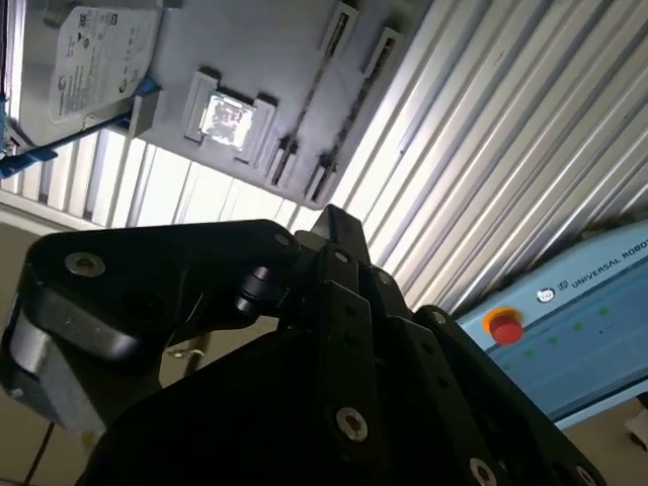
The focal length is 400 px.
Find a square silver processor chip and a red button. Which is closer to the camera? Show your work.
Square silver processor chip: at (226, 124), depth ≈ 31.4 cm
Red button: at (507, 331), depth ≈ 38.1 cm
Depths: 31.4 < 38.1
Answer: square silver processor chip
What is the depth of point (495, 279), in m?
0.415
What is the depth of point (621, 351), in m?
0.425
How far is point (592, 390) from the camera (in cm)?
45.5
